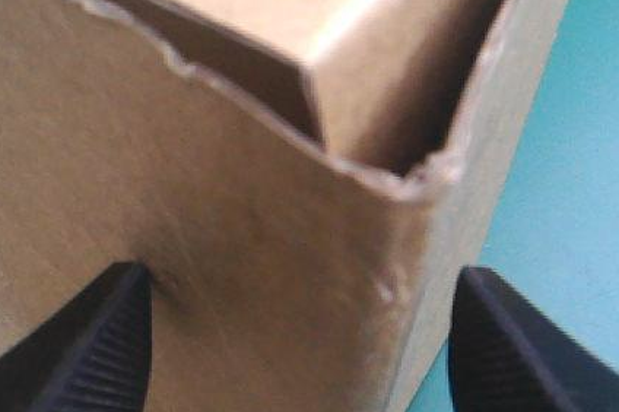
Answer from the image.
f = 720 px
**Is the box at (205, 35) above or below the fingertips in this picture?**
above

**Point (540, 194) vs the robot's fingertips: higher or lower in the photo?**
higher

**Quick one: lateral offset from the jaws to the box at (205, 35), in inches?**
0.4 in to the left

